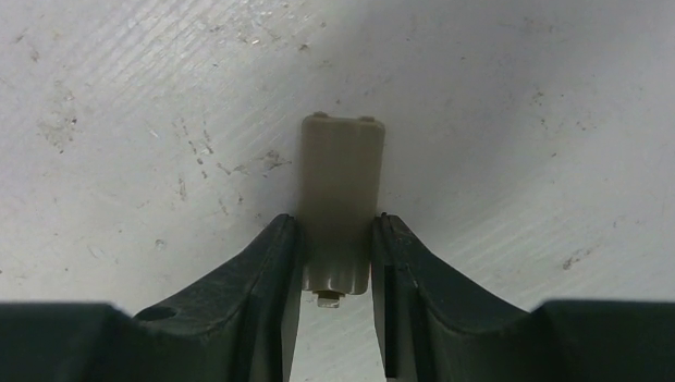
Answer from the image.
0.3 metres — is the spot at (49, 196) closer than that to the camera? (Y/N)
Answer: Y
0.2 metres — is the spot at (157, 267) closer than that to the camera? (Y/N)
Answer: Y
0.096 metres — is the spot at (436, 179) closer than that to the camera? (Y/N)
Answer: N
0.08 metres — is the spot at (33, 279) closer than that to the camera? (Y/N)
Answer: N
